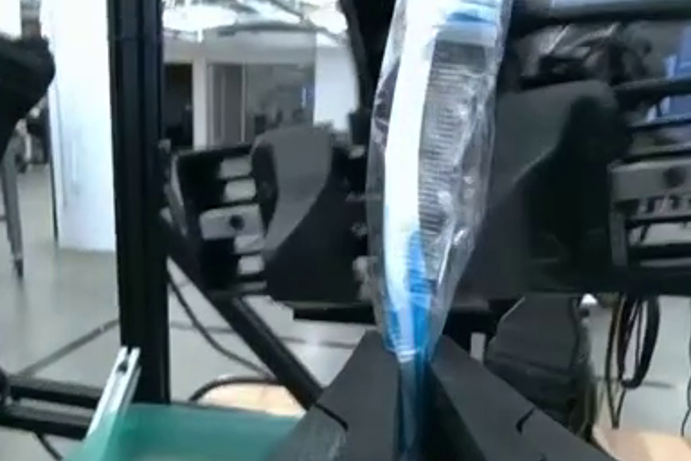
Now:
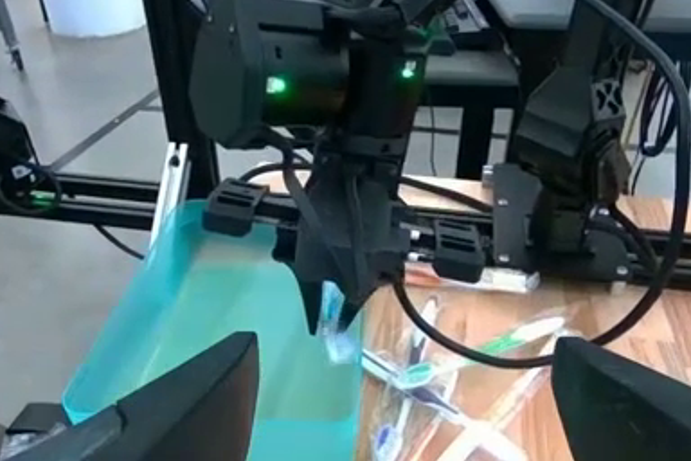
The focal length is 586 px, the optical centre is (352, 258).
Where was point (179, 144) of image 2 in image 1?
[131, 349]
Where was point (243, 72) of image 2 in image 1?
moved
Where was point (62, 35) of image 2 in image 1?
[67, 248]
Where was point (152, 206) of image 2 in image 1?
[93, 412]
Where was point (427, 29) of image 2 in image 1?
moved
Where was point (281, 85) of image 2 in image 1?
moved
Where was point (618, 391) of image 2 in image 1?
on the gripper
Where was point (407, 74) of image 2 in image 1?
moved
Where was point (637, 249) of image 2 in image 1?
out of view
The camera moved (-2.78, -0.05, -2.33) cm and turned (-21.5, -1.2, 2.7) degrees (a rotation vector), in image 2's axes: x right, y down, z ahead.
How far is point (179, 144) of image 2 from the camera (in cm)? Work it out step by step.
Same point in image 1: (131, 349)
Lens distortion: small
Corrected for the turn = (131, 349) rotated by (21.5, 1.2, -2.7) degrees = (142, 137)
Disparity in x = 142 − 179 = -37 px
Pixels from centre = 142 − 352 = -210 px
Depth = (focal length × move right − pixels from centre × move ahead) ÷ disparity = (586 × (-2.78) − (-210) × (-2.33)) ÷ (-37) = (-1629.08 − 489.3) ÷ (-37) = -2118.38 ÷ (-37) = 57.3 cm
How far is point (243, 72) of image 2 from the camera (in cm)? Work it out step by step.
Same point in image 1: it moved, so can't triangulate
Depth ≈ 25.8 cm
